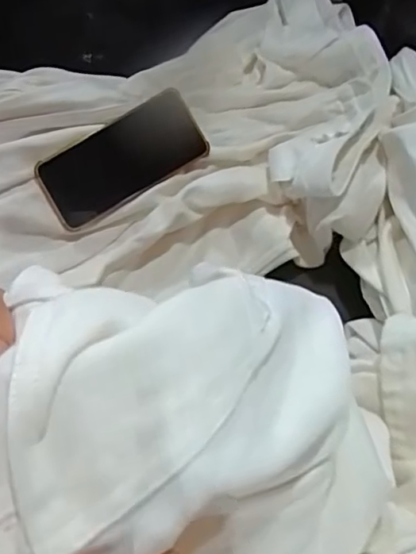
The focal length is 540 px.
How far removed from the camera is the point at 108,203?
0.538 metres

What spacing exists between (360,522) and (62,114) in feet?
1.332

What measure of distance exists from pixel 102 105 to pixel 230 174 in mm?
152

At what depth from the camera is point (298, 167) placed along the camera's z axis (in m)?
0.520

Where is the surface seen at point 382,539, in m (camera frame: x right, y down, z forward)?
(0.091, 0.137, 0.353)

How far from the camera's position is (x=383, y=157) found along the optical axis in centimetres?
53.7

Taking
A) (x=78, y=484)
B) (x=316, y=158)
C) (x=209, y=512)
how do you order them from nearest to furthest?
(x=78, y=484)
(x=209, y=512)
(x=316, y=158)

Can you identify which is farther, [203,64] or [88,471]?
[203,64]

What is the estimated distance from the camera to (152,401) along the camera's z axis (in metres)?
0.205

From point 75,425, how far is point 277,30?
51.2 cm

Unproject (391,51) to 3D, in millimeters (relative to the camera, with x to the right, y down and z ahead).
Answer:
(197, -245, 580)

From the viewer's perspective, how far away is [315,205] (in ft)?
1.713

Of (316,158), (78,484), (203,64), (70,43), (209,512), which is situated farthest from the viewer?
(70,43)

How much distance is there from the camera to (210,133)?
55.8 centimetres

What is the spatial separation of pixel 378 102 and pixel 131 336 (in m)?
0.433

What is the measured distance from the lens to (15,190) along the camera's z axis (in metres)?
0.510

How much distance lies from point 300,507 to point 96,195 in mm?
343

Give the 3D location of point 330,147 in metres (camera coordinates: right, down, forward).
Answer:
(0.113, -0.124, 0.513)

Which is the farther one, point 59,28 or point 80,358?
point 59,28

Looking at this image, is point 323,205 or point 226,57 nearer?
point 323,205

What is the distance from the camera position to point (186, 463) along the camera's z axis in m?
0.208

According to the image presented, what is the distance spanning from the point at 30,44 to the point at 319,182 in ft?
1.443

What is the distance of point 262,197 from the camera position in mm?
562
